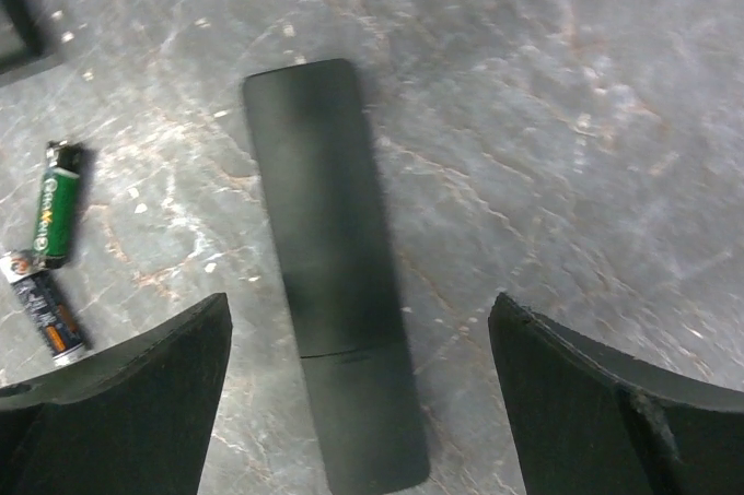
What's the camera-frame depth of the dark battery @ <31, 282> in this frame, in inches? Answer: 6.2 inches
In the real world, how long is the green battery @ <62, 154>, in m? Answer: 0.043 metres
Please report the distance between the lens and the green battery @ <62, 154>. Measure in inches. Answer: 6.0 inches
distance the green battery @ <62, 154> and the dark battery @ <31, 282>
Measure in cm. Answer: 4.5 centimetres
